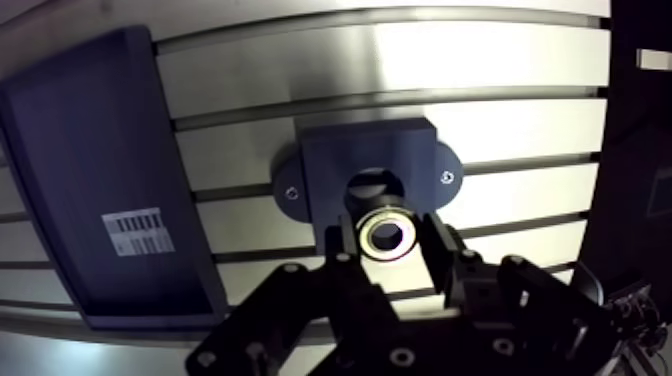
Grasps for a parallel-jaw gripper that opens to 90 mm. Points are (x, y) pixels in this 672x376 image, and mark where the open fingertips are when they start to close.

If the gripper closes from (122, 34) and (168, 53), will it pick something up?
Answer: Yes

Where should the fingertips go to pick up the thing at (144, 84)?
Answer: [[116, 85], [178, 62]]

